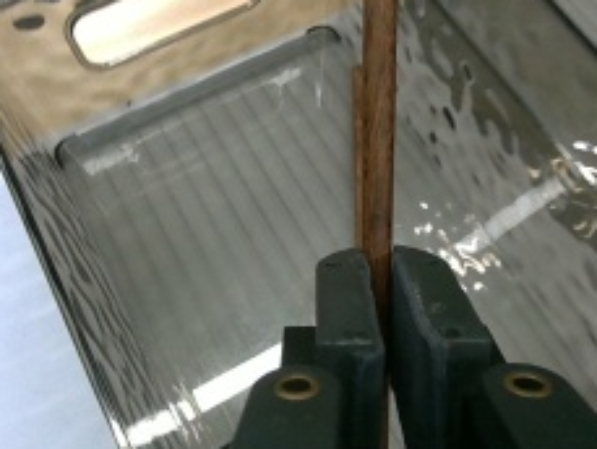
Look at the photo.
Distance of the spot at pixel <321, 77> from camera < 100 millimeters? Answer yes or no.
no

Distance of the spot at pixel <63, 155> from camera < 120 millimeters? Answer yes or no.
no

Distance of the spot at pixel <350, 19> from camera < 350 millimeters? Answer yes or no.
yes

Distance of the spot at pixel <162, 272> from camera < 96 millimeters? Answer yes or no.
no

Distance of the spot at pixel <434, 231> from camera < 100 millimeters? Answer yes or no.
no

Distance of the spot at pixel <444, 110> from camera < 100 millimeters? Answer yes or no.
no

